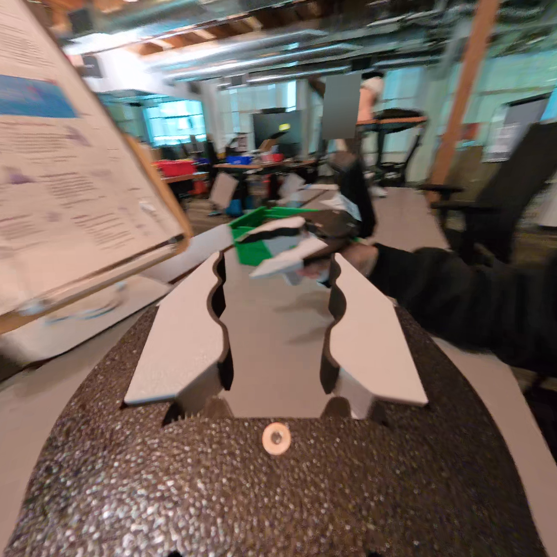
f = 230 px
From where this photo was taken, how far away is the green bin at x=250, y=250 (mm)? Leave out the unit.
561

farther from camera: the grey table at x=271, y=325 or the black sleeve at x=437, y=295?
grey table

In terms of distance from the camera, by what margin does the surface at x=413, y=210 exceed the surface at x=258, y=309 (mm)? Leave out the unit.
643

